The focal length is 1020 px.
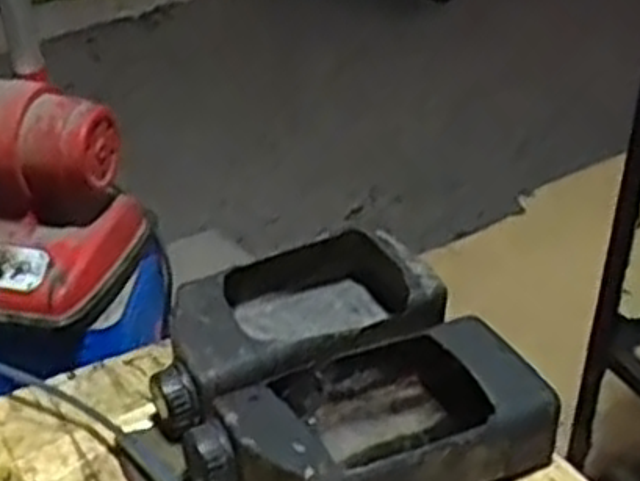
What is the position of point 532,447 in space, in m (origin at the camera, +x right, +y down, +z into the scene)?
(0.138, 0.134, 0.666)

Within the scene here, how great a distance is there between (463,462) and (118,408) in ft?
0.823

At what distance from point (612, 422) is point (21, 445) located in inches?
30.62

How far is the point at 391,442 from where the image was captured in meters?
0.697

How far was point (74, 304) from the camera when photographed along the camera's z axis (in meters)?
1.045

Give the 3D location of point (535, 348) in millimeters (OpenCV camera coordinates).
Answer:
(384, 192, 1828)

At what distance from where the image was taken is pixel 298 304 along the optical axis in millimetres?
801

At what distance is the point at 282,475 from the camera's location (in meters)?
0.606

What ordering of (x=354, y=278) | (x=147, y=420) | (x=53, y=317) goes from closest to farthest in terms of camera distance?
(x=147, y=420) → (x=354, y=278) → (x=53, y=317)

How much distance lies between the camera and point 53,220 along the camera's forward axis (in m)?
1.075

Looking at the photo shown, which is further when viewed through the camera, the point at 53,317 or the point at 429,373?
the point at 53,317

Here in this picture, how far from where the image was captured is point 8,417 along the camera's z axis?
0.718 m

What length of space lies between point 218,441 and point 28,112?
52.1 cm

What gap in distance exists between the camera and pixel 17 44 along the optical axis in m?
1.061

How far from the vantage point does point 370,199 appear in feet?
6.388

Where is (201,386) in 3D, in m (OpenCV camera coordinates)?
(-0.079, 0.096, 0.670)

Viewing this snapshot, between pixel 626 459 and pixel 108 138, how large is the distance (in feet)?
2.424

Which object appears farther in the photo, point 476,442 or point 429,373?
point 429,373

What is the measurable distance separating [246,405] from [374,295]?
22.3 cm

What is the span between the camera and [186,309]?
28.21 inches

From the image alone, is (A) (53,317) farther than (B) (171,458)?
Yes

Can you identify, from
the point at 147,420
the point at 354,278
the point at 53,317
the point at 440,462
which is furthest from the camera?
the point at 53,317

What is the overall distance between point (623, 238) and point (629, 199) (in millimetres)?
39
